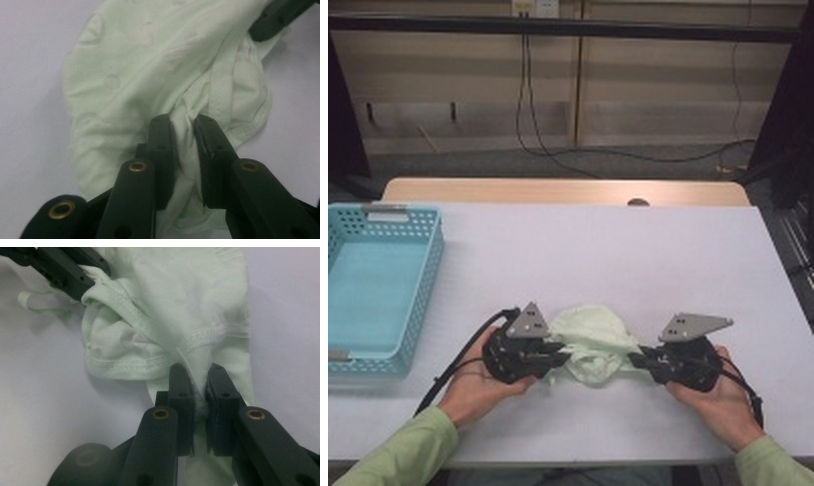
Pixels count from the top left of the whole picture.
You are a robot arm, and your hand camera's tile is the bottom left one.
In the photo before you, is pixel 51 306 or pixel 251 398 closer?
pixel 251 398

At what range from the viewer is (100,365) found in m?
0.120

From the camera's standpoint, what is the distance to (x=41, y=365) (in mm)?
158

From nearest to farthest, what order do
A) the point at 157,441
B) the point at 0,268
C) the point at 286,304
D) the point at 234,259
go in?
the point at 157,441 → the point at 234,259 → the point at 286,304 → the point at 0,268

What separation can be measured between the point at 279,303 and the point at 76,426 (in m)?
0.167

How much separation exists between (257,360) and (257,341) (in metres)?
0.015

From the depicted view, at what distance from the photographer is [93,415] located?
5.27 inches

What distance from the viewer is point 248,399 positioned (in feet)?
0.353

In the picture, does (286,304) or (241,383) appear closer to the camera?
(241,383)

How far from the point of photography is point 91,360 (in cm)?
12.3

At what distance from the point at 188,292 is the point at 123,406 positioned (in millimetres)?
76

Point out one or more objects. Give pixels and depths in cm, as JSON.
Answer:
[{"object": "garment", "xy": [175, 301], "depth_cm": 10.5}]

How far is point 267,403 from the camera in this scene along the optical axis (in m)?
0.121

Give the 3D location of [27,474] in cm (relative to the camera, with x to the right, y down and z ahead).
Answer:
(-7.0, 5.8, 12.1)

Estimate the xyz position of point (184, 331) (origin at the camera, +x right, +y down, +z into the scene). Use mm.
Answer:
(11, -16, 96)

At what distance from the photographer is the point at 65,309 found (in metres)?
0.184

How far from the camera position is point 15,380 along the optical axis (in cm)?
15.4

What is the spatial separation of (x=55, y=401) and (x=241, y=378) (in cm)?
11.3
